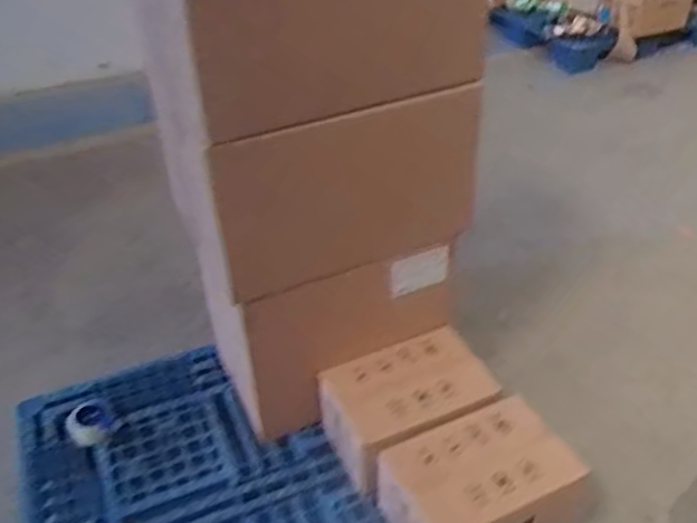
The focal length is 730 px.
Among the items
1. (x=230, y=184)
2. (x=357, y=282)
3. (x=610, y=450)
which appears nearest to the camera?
(x=230, y=184)

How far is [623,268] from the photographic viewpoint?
7.289 ft

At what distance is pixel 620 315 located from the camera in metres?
2.136

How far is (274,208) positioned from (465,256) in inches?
32.94

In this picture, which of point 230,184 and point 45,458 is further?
point 45,458

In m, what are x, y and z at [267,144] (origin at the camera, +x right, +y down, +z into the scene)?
(-0.148, -0.214, 1.341)

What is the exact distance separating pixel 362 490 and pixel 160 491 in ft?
1.460

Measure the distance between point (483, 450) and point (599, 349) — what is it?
0.790 meters

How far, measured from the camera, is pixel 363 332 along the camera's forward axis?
5.552 feet

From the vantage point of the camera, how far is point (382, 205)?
1.501m

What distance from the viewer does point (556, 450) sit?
4.758 feet

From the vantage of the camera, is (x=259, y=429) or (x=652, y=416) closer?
(x=259, y=429)

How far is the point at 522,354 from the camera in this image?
2140mm

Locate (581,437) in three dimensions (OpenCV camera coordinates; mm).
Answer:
(622, 470, 1911)

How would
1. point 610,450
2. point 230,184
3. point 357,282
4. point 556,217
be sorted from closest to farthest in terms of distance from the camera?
1. point 230,184
2. point 357,282
3. point 610,450
4. point 556,217

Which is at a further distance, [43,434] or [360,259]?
[43,434]

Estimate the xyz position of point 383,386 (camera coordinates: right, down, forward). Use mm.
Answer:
(80, 281, 1639)

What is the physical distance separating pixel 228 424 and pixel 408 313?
501 millimetres

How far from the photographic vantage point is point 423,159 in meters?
1.469

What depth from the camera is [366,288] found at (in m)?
1.610

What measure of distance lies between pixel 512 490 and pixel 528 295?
0.881 m

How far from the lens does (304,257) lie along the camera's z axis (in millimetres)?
1593

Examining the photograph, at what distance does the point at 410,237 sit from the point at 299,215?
0.801 feet
